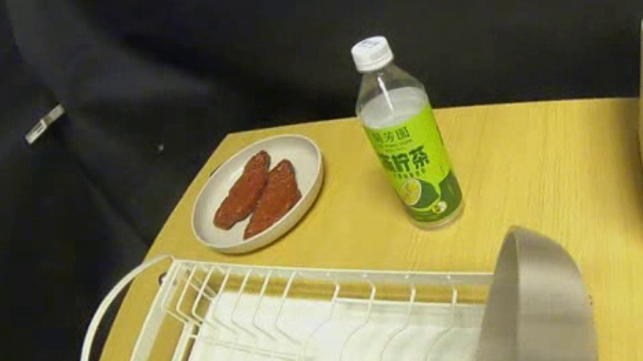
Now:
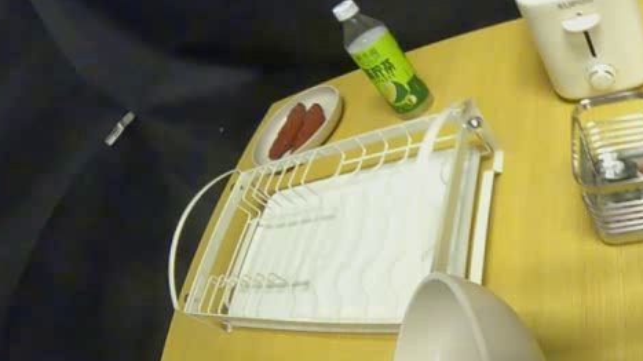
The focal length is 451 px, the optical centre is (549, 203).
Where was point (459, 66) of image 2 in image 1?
[498, 158]
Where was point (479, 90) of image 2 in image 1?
[536, 209]
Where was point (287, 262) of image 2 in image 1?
out of view
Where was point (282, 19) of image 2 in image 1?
[270, 31]
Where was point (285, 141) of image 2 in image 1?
[240, 206]
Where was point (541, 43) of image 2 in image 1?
out of view
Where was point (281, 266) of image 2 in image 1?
out of view
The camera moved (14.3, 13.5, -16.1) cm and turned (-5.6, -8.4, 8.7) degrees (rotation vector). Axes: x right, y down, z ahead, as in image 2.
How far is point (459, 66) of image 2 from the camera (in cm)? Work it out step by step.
In image 1: (498, 158)
Lens distortion: too large to triangulate
Depth ≈ 65.4 cm
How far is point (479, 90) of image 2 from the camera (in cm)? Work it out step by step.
In image 1: (536, 209)
Lens distortion: too large to triangulate
Depth ≈ 59.7 cm
